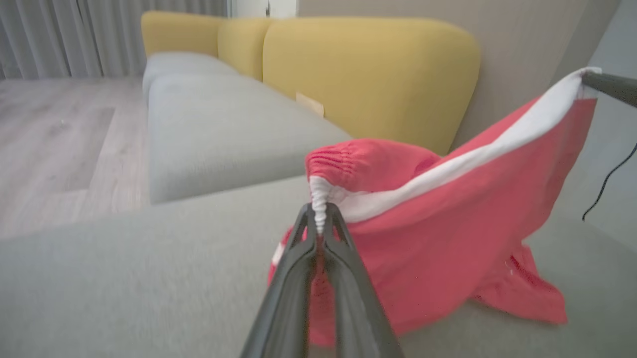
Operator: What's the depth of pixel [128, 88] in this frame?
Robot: Approximately 90.1 in
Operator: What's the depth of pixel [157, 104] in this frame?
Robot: Approximately 33.2 in
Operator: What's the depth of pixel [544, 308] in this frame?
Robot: Approximately 9.2 in
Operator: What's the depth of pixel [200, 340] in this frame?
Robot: Approximately 7.2 in
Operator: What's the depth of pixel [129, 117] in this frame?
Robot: Approximately 64.4 in
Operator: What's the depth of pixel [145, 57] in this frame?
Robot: Approximately 109.8 in
